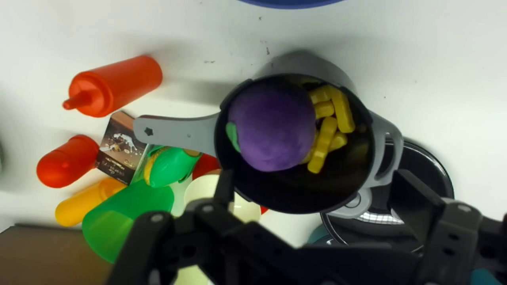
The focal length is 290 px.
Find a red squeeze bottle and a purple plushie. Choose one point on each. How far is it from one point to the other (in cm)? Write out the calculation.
Red squeeze bottle: at (108, 86), depth ≈ 21.3 cm
Purple plushie: at (271, 111), depth ≈ 19.3 cm
Difference in the image plane ≈ 12.0 cm
Depth difference = 21.3 − 19.3 = 2.0 cm
Straight-line distance = √(difference in the image plane² + depth difference²) = √(12.0² + 2.0²) = 12.2 cm
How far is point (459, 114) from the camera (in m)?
0.25
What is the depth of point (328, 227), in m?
0.30
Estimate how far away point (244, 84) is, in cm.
18.9
